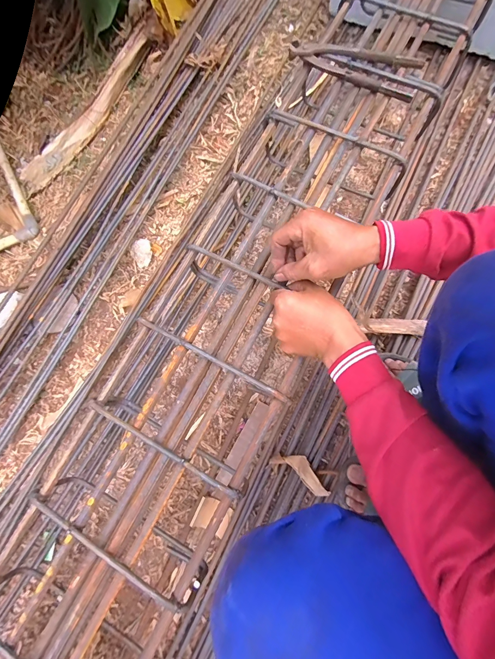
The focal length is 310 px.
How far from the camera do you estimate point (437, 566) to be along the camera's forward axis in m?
0.23

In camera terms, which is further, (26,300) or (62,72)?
(62,72)

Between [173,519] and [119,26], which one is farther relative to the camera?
[119,26]

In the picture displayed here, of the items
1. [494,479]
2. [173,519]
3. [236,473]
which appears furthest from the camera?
[173,519]

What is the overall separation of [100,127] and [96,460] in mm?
808

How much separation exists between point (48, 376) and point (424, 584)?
70.9cm

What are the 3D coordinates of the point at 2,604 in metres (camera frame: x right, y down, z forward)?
(-0.440, 0.496, 0.552)

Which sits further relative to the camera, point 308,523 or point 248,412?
point 248,412

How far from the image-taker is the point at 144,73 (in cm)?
77.7

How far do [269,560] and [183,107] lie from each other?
91.2cm

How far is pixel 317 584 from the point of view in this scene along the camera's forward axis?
0.760 ft

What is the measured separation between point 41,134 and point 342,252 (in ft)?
2.96

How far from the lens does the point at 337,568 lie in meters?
0.24

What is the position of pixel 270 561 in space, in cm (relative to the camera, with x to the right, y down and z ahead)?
(1.8, 18.1, 24.0)

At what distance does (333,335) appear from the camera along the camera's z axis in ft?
1.12

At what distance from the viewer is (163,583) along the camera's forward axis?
1.821 ft

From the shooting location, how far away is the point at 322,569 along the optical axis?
0.24 metres

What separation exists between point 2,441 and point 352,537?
69.4cm

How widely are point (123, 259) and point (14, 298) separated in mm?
249

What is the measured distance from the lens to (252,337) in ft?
1.36

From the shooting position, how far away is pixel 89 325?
2.287ft

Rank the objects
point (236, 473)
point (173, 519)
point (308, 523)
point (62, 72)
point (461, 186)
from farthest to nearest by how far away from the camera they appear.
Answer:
point (62, 72), point (461, 186), point (173, 519), point (236, 473), point (308, 523)

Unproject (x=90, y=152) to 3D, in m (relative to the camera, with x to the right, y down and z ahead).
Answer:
(-0.400, -0.452, 0.783)
